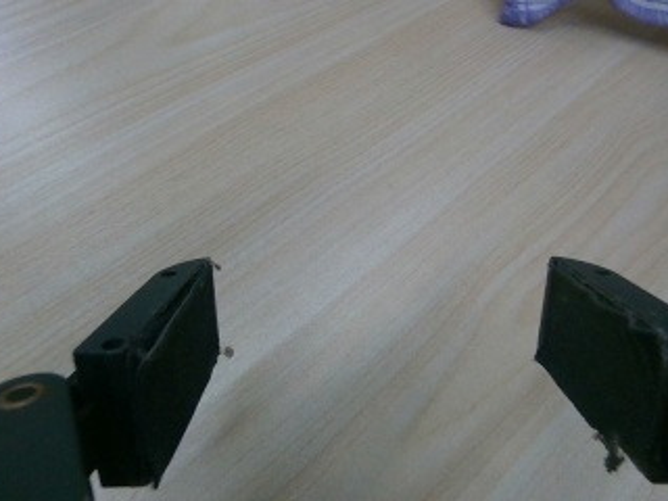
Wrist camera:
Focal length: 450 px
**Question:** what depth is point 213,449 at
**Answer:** 11.3 cm.

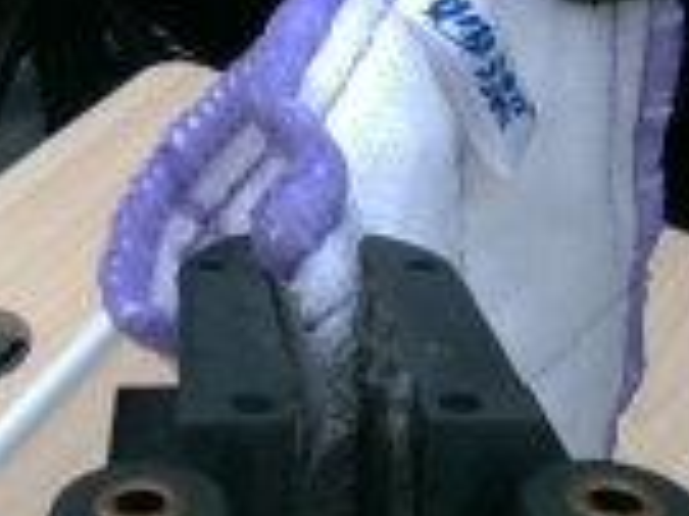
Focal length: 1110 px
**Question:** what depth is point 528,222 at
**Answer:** 15.2 cm.

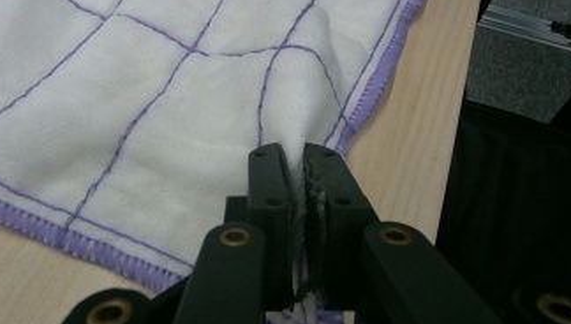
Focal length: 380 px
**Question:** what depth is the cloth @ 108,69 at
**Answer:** 13.2 cm.

